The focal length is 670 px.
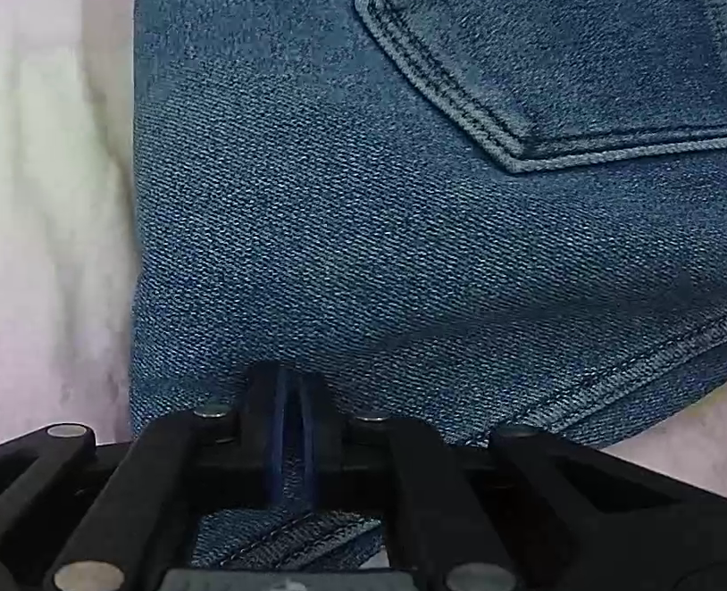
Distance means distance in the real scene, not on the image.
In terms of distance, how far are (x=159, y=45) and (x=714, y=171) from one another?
0.177 meters

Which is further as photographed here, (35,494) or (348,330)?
(348,330)

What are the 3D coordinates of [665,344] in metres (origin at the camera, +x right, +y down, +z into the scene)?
(0.092, 0.016, 0.187)

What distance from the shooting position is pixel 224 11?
0.175 meters

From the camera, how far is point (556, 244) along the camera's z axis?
0.176 m

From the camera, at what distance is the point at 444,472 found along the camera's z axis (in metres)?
0.091

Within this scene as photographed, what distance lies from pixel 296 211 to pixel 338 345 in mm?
35

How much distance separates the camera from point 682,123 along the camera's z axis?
7.54 inches

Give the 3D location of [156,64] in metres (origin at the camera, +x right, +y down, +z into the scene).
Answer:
(-0.058, -0.065, 0.174)

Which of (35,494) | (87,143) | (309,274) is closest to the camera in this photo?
(35,494)

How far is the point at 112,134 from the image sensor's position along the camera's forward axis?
19.7 centimetres

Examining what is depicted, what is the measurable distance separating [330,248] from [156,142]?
5.5 centimetres

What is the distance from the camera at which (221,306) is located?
15.9 centimetres

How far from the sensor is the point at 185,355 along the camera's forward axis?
155 mm

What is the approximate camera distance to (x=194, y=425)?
0.104 meters

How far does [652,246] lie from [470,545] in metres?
0.139

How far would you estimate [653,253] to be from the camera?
183 millimetres

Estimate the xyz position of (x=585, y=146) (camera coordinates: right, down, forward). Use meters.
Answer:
(0.065, -0.041, 0.182)

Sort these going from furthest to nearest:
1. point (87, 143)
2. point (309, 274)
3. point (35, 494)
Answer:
point (87, 143) > point (309, 274) > point (35, 494)

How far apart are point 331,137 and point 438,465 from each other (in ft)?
0.336

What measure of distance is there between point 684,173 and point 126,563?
189mm

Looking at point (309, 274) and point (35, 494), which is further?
point (309, 274)

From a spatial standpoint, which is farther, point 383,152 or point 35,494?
point 383,152
